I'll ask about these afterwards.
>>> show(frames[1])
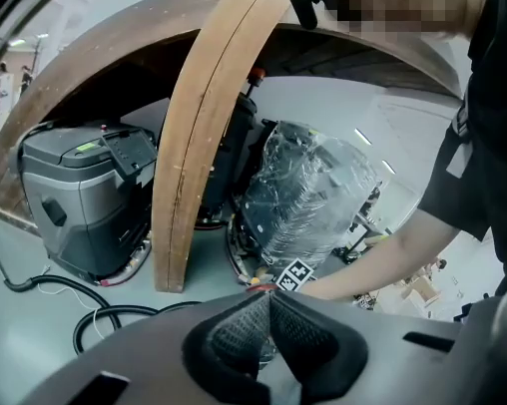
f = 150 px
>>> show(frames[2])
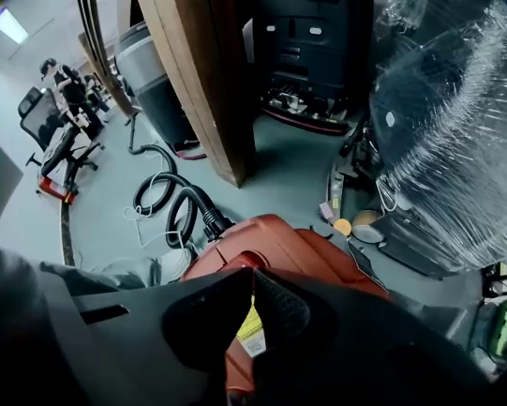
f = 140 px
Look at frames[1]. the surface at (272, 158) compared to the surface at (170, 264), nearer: The surface at (170, 264).
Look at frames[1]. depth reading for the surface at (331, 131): 78 inches.
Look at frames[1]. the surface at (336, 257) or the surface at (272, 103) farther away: The surface at (336, 257).
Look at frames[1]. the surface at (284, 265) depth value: 39 inches.
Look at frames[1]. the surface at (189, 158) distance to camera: 16 inches.
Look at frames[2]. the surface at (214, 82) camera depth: 11 inches.
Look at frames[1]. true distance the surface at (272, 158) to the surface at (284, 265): 29 inches.
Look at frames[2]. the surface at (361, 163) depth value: 20 inches.
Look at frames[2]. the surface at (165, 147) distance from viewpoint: 35 inches.
